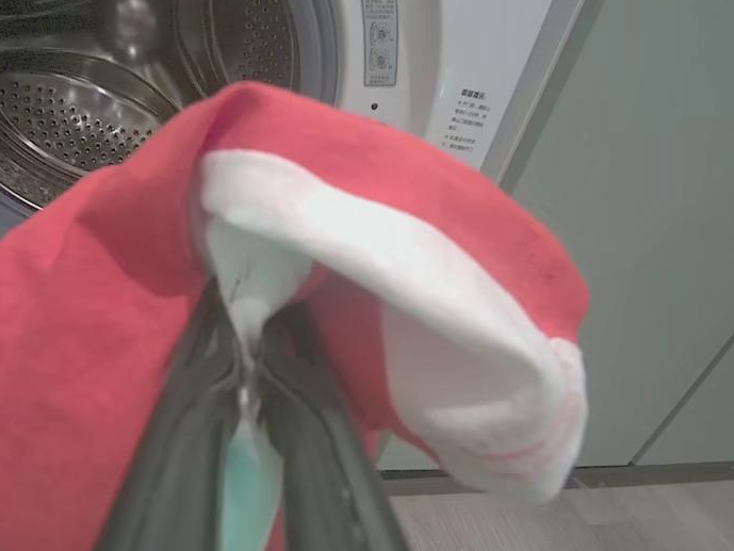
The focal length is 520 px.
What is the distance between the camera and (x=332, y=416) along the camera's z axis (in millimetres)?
74

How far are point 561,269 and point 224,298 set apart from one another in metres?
0.063

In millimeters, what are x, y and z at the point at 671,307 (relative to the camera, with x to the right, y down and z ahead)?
(332, 33, 651)

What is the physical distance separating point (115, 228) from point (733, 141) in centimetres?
58.8

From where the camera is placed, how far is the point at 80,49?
319mm

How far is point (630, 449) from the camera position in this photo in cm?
82.5

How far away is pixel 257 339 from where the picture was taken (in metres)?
0.087

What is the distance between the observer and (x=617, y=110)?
0.462m

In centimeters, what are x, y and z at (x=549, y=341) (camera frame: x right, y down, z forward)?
(3.0, 1.1, 9.6)

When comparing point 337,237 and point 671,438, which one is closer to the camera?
point 337,237

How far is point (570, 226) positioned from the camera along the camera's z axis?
1.721 feet

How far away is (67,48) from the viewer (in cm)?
31.6

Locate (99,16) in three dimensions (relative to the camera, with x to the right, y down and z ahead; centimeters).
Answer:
(-17.5, -17.2, 31.0)

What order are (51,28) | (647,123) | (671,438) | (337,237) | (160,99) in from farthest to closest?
(671,438) > (647,123) > (160,99) > (51,28) > (337,237)

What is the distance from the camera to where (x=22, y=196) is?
0.367 meters

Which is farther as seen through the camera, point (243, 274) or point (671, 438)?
point (671, 438)

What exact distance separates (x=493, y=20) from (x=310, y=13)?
0.425 feet

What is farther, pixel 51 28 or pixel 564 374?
pixel 51 28

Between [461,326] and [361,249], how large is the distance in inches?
0.75

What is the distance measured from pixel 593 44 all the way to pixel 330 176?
0.411 m

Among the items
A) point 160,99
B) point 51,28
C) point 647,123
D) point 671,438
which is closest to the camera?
point 51,28

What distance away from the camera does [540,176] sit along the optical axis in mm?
476

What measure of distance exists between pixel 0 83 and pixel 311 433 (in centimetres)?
37.7
